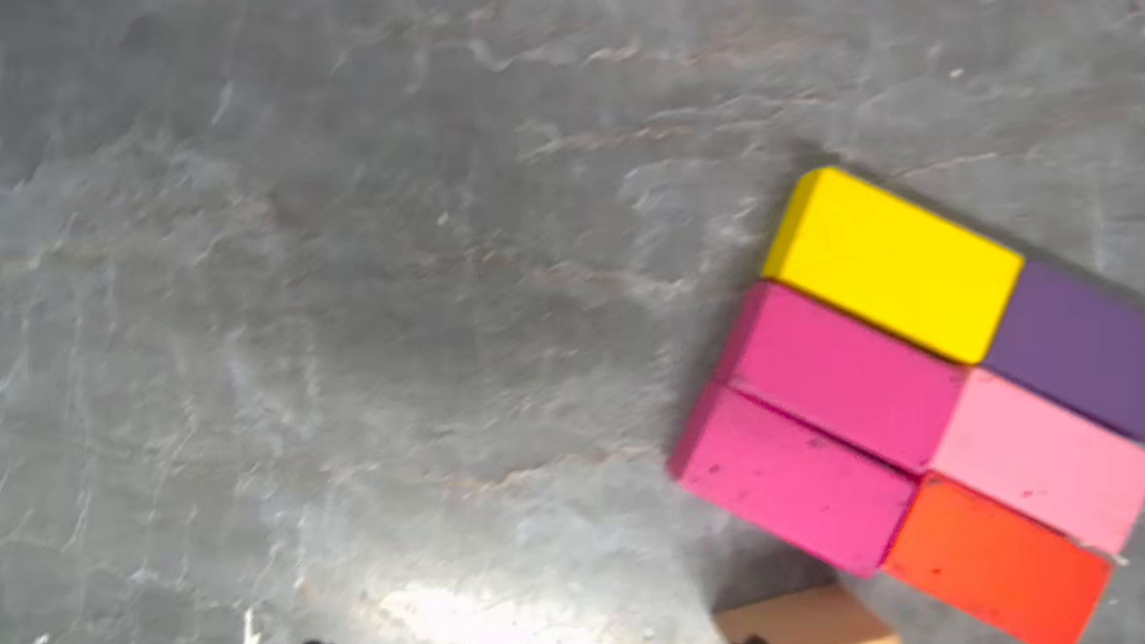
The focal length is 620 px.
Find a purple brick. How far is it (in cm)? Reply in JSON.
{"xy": [1082, 347], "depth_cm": 17.0}
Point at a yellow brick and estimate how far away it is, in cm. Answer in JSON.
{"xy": [864, 250], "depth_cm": 16.7}
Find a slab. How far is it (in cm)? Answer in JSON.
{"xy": [808, 359], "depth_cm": 16.8}
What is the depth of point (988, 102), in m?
0.181
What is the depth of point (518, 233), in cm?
17.9
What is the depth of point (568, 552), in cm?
18.4
